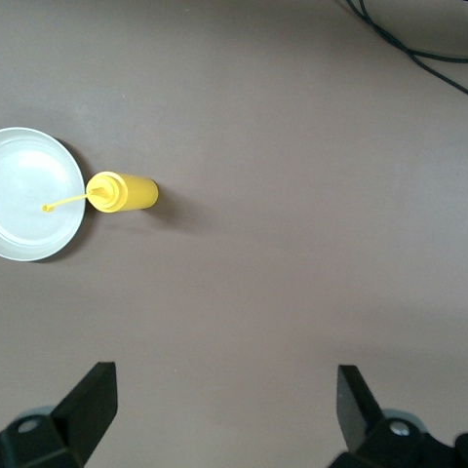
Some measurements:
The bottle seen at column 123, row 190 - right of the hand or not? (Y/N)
N
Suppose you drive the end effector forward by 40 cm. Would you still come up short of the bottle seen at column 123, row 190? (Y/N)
N
